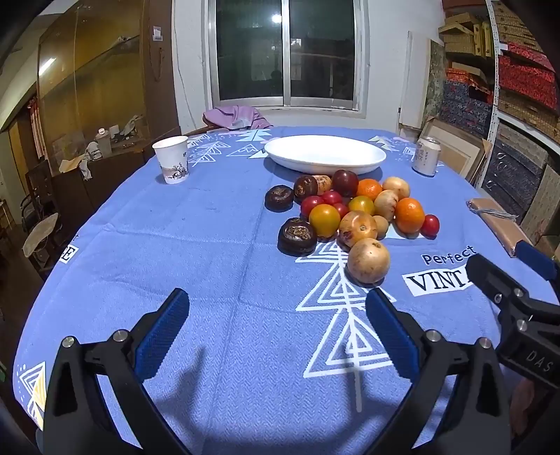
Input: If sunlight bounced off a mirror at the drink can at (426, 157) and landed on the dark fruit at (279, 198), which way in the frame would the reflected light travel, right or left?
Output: left
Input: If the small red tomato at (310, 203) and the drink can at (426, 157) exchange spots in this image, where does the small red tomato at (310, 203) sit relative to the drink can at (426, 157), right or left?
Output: right
